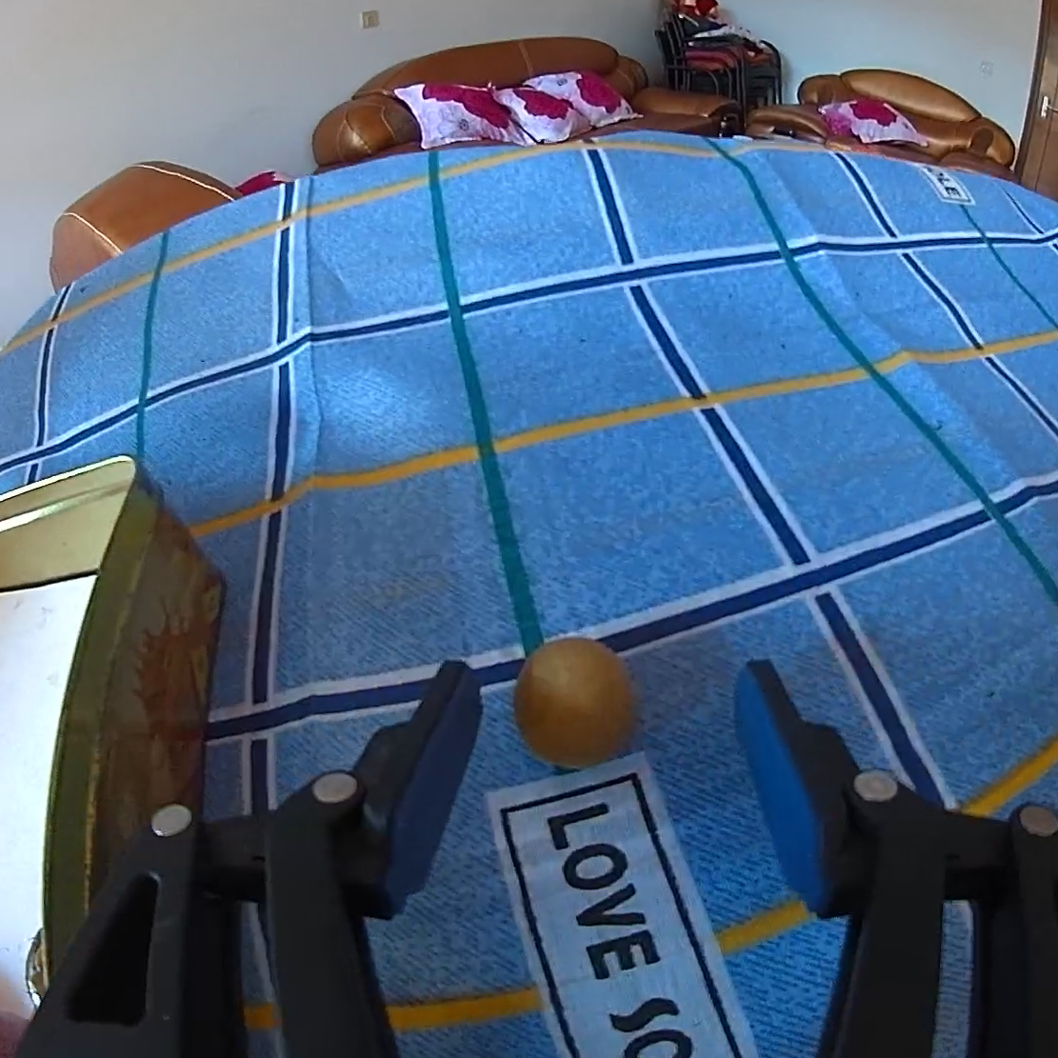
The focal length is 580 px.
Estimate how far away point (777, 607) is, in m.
0.148
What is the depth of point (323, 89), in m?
1.721
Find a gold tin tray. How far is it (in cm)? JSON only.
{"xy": [139, 677], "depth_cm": 9.9}
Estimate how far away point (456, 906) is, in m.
0.100
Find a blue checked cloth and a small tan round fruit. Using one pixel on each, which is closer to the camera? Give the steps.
Blue checked cloth: pixel (706, 407), depth ≈ 20.0 cm
Small tan round fruit: pixel (573, 699), depth ≈ 11.3 cm
Compare the depths: 11.3 < 20.0
Answer: small tan round fruit
